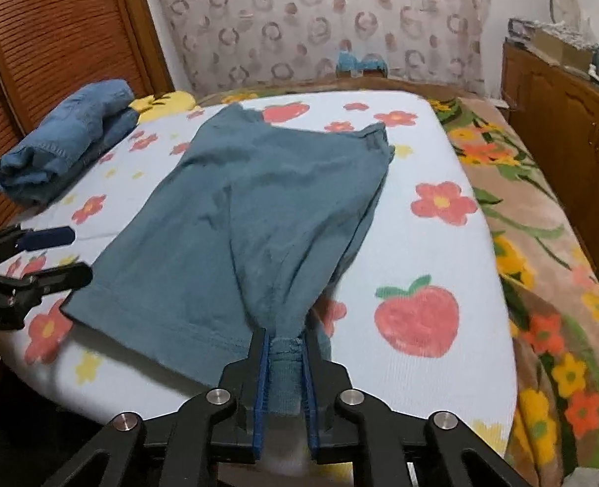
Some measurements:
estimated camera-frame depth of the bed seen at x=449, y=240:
22 centimetres
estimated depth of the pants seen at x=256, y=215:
22 centimetres
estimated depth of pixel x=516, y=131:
152 centimetres
